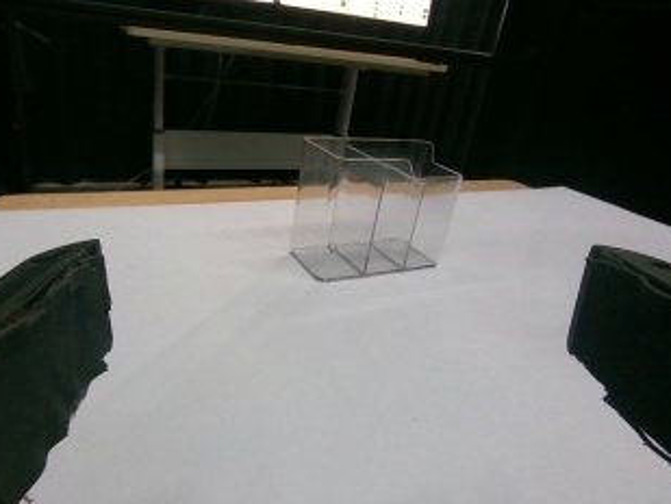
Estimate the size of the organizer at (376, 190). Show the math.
Physical size ~ 13.2 cm
Opposite edges: (297, 207), (451, 212)
Size in pixels = sqrt((451 - 297)**2 + (212 - 207)**2) = 154 px
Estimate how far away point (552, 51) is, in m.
1.469
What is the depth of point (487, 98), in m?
1.584
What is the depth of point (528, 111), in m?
1.529
